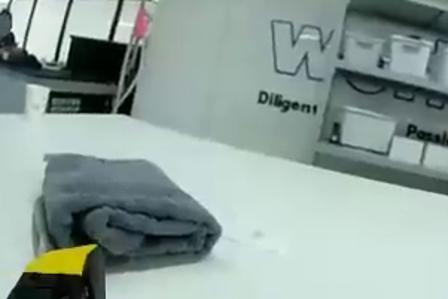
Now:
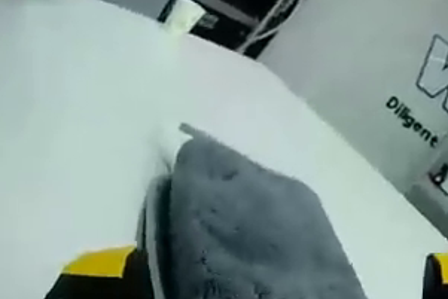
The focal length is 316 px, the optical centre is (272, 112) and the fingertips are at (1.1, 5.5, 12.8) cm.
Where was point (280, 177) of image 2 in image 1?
[116, 160]
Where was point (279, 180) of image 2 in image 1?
[114, 162]
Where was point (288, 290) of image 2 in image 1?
[109, 199]
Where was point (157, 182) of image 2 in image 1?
[36, 201]
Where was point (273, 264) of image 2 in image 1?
[101, 192]
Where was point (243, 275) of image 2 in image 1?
[77, 197]
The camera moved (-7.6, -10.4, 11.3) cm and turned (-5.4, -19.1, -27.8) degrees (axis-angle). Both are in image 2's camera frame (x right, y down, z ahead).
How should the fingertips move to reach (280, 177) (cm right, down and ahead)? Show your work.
Match in image 1: (116, 160)
Lens distortion: noticeable, but triangulation still works here
Corrected for the turn = (116, 160) rotated by (5.4, 19.1, 27.8) degrees = (232, 81)
Disparity in y = 81 − 177 = -96 px
Pixels from centre = 81 − 112 = -31 px
Depth = (focal length × move down − pixels from centre × move ahead) / disparity = (316 × (-10.4) − (-31) × 11.3) / (-96) = (-3286.4 − (-350.3)) / (-96) = -2936.1 / (-96) = 30.6 cm
Right of the camera = (x − centre x) × depth / focal length = (280 − 272) × 30.6 / 316 = 0.8 cm
Down from the camera = (y − centre y) × depth / focal length = (177 − 112) × 30.6 / 316 = 6.3 cm
From the fingertips = (right, down, depth) − fingertips = (0.8, 6.3, 30.6) − (1.1, 5.5, 12.8) = (-0.3, 0.8, 17.8) cm
Between the fingers? no
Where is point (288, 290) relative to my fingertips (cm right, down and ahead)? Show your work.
Match in image 1: (109, 199)
Lens distortion: too large to triangulate
Depth ≈ 15.8 cm
Right of the camera ≈ 0.9 cm
Down from the camera ≈ 10.1 cm
From the fingertips = (right, down, depth) − fingertips = (0.9, 10.1, 15.8) − (1.1, 5.5, 12.8) = (-0.2, 4.6, 3.0) cm
Between the fingers? no
